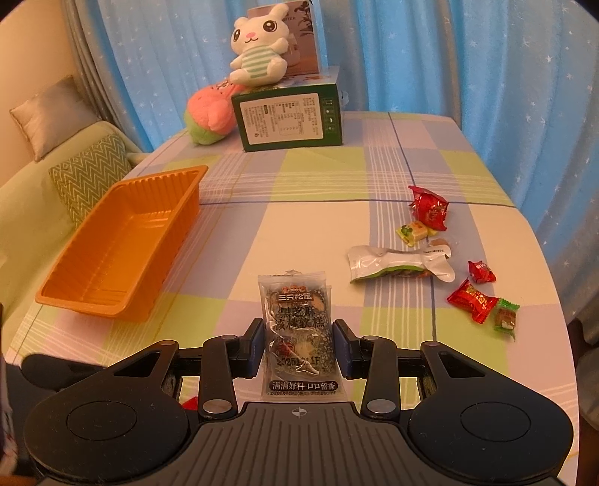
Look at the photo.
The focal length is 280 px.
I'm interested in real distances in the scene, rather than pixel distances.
distance from the spot at [225, 300] to the spot at [256, 294]	36 millimetres.
distance from the spot at [341, 397] to the spot at [427, 95]	802 millimetres.
distance from the spot at [280, 251] to the spot at [328, 252]	58 millimetres.
closest between the spot at [427, 95] and the spot at [280, 251]	The spot at [280, 251].
closer one (the spot at [341, 397], the spot at [225, 300])	The spot at [341, 397].
proximity winner the spot at [399, 314] vs the spot at [256, 294]	The spot at [399, 314].
